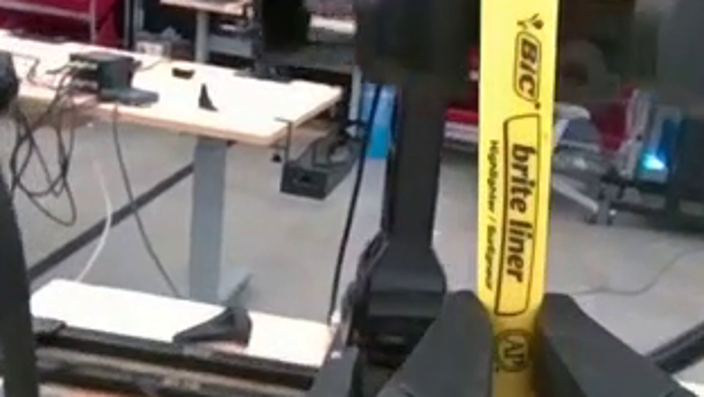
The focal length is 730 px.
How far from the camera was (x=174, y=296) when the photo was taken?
8.538 ft

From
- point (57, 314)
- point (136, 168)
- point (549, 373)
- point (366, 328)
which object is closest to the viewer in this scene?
point (549, 373)

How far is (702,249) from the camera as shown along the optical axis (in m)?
3.694

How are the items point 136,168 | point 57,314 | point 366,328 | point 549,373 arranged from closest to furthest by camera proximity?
point 549,373 < point 366,328 < point 57,314 < point 136,168

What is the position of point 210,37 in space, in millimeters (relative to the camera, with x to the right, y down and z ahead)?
(-879, -1030, 4838)

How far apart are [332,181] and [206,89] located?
47.8 centimetres

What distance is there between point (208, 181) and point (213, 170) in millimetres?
40

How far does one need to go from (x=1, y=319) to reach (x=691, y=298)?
3.121 meters

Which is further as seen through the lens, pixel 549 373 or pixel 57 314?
pixel 57 314

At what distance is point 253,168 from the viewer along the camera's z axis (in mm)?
4031

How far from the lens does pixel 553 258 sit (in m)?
3.337

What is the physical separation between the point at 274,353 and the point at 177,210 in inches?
102.69

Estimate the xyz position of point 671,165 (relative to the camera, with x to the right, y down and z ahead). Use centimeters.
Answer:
(186.8, -19.2, 407.1)

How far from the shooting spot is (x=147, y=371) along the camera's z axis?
2.322ft

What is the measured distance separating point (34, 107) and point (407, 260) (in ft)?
5.385

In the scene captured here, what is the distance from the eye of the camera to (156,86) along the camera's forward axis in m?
2.208

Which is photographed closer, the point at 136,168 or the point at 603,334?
the point at 603,334

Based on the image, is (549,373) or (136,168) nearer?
(549,373)

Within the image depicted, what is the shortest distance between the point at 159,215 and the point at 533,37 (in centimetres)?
325.1

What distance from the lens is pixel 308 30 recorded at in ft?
0.715

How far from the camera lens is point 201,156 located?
7.597ft

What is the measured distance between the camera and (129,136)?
4.063 meters

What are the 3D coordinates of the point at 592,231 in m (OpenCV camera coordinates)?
(1.285, 0.175, 3.769)
